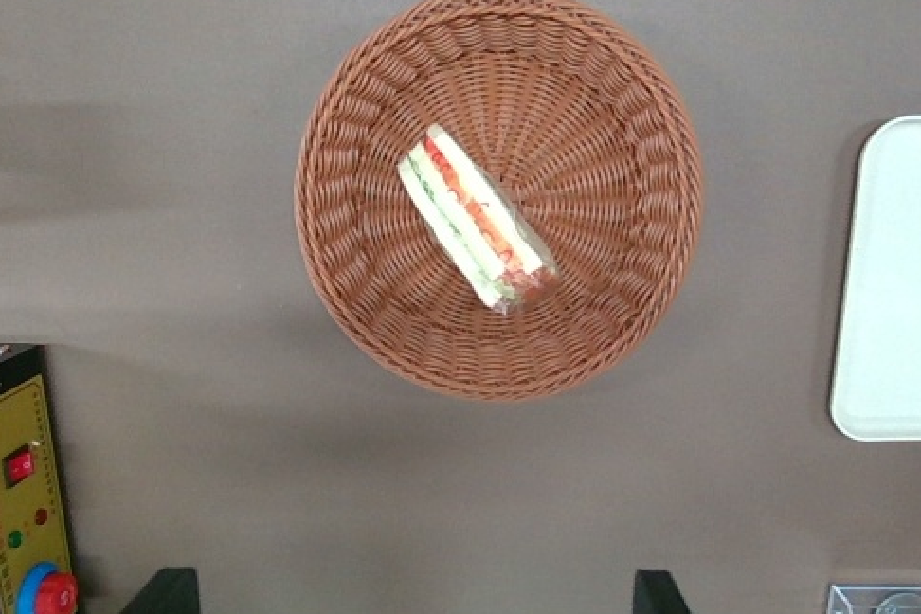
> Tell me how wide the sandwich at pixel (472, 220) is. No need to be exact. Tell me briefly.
Maybe 5 cm.
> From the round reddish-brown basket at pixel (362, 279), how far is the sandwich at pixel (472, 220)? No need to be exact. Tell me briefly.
They're about 12 cm apart.
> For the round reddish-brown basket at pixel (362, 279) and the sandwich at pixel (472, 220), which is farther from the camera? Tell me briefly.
The round reddish-brown basket is deeper.
